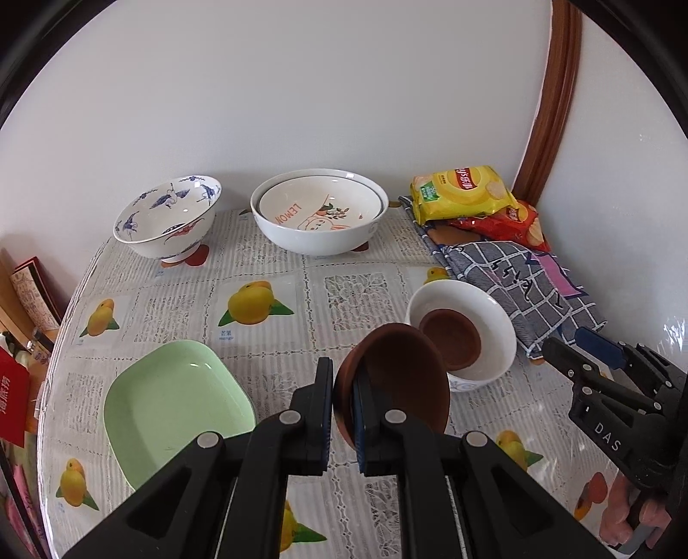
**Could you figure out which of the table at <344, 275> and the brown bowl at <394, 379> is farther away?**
the table

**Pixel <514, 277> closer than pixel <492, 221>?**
yes

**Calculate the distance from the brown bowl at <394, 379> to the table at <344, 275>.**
21.9 centimetres

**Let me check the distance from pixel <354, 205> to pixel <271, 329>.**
24.5 centimetres

